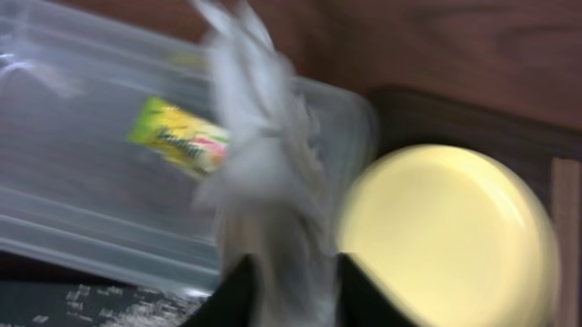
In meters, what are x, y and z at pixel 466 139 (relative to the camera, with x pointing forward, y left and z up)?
(0.275, -0.162, 0.023)

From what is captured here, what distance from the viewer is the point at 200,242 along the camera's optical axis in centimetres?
24.7

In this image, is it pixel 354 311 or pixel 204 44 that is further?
pixel 204 44

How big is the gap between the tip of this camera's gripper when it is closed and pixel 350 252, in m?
0.17

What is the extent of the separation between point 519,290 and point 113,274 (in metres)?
0.34

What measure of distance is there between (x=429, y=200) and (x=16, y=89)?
0.37m

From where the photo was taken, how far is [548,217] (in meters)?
0.27

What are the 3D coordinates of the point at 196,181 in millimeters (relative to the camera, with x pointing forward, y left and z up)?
(252, 82, -15)

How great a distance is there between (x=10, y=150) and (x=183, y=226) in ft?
0.52

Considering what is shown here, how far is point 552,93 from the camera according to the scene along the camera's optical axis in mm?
293

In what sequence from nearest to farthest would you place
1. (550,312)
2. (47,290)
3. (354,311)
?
(354,311) < (47,290) < (550,312)

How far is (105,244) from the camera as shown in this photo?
24.1 cm

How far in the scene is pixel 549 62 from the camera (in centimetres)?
29.7

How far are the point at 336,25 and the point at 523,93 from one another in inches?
7.79

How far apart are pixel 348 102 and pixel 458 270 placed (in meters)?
0.18

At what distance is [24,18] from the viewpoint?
256 mm

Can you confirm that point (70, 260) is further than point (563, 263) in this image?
No

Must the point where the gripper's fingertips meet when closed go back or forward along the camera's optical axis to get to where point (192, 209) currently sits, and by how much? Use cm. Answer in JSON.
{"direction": "forward", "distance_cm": 15.4}

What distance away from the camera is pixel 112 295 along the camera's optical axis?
23.6cm

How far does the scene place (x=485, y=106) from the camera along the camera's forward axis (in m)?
0.28

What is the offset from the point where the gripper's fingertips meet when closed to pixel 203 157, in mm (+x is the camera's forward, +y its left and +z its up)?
(153, 74, 39)

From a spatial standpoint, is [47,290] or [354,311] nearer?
[354,311]

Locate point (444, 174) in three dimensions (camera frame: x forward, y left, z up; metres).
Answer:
(0.264, -0.136, -0.010)

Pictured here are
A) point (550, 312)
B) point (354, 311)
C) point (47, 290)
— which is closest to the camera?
point (354, 311)

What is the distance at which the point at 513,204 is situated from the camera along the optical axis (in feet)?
0.85

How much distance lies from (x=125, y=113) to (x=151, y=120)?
27 mm

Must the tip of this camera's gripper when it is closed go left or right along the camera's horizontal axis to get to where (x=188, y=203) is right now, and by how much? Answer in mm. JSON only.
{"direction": "left", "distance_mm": 87}
